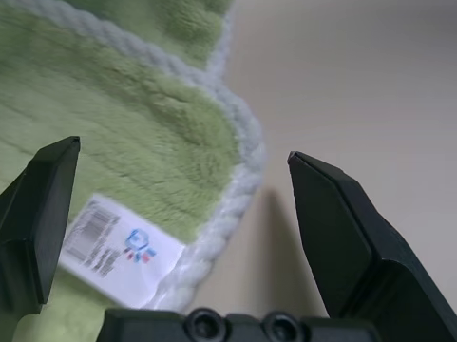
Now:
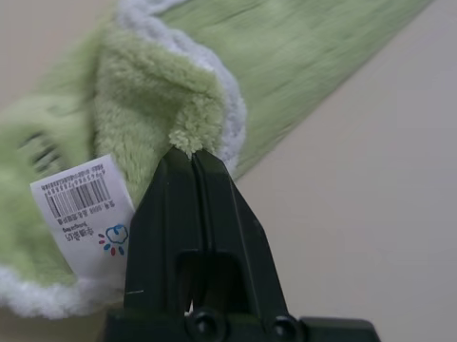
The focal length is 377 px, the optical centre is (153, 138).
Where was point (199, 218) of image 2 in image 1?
on the gripper
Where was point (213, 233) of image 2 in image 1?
on the gripper
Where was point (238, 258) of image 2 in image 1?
on the gripper
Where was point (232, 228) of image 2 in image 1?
on the gripper
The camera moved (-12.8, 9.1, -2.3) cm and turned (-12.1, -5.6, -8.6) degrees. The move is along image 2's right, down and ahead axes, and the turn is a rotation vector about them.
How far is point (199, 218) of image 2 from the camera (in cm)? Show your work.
Match in image 1: it moves with the camera, so can't triangulate
Estimated depth ≈ 8.8 cm
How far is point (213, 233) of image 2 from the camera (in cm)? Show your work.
Match in image 1: it moves with the camera, so can't triangulate
Estimated depth ≈ 8.3 cm
